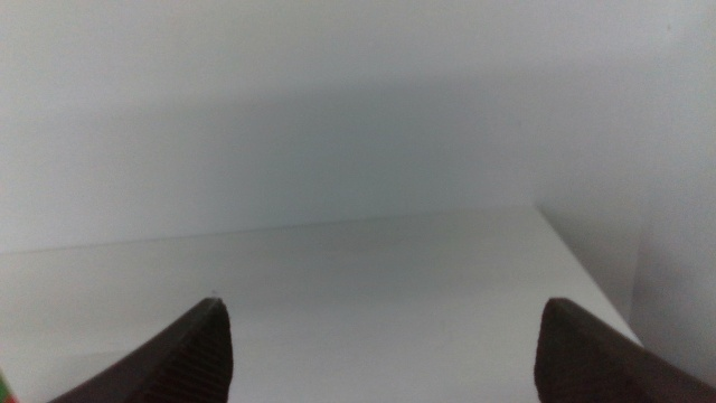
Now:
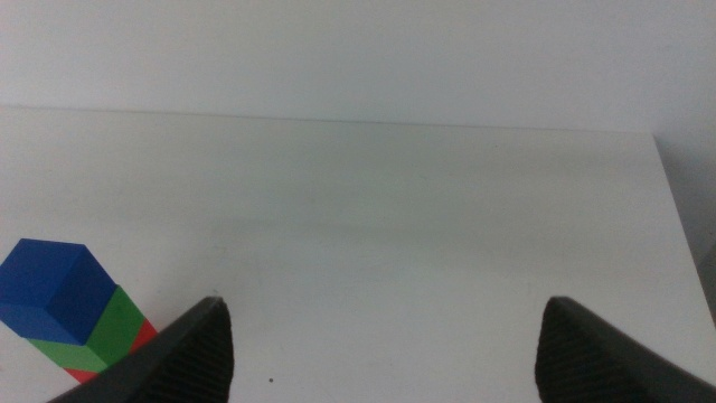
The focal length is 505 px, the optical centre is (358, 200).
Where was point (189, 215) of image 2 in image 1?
[78, 313]
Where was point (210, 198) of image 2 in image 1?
[104, 296]
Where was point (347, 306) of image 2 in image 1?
[251, 365]
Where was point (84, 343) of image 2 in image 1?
out of view
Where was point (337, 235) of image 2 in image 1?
[240, 307]
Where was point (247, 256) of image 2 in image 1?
[140, 339]
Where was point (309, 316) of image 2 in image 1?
hidden
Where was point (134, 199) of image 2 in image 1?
[18, 307]
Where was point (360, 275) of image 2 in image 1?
[265, 337]
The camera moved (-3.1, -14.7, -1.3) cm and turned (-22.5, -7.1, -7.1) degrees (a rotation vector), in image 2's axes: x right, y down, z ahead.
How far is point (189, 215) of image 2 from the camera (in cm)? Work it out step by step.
Match in image 1: (78, 313)
Lens distortion: small
Without the rotation = (78, 313) rotated by (22.5, 7.1, 7.1) degrees = (156, 82)
Parallax in y = 82 - 215 = -133 px
Pixels from centre = 82 - 200 = -118 px
Depth = (focal length * move down - pixels from centre * move ahead) / parallax = (505 * (-14.7) - (-118) * (-1.3)) / (-133) = (-7423.5 - 153.4) / (-133) = -7576.9 / (-133) = 57.0 cm
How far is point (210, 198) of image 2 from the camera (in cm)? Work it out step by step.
Match in image 1: (104, 296)
Lens distortion: small
Without the rotation = (104, 296) rotated by (22.5, 7.1, 7.1) degrees = (178, 68)
Parallax in y = 68 - 198 = -130 px
Pixels from centre = 68 - 200 = -132 px
Depth = (focal length * move down - pixels from centre * move ahead) / parallax = (505 * (-14.7) - (-132) * (-1.3)) / (-130) = (-7423.5 - 171.6) / (-130) = -7595.1 / (-130) = 58.4 cm
